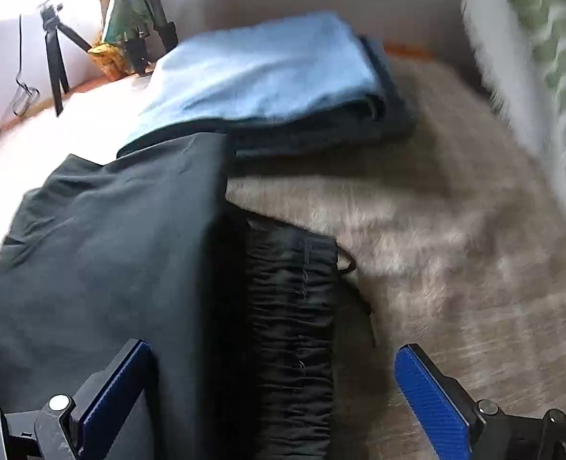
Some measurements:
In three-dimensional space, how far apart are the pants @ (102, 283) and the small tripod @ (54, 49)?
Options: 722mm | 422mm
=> 422mm
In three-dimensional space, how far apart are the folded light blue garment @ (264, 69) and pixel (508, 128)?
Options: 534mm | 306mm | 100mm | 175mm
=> 306mm
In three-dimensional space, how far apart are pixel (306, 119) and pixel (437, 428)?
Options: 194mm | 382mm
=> 194mm
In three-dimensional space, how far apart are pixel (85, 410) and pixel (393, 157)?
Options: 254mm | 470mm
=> 254mm
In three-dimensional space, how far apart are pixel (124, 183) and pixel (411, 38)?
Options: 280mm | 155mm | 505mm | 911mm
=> 505mm
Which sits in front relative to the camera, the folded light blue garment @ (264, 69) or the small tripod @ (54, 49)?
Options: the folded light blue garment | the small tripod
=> the folded light blue garment
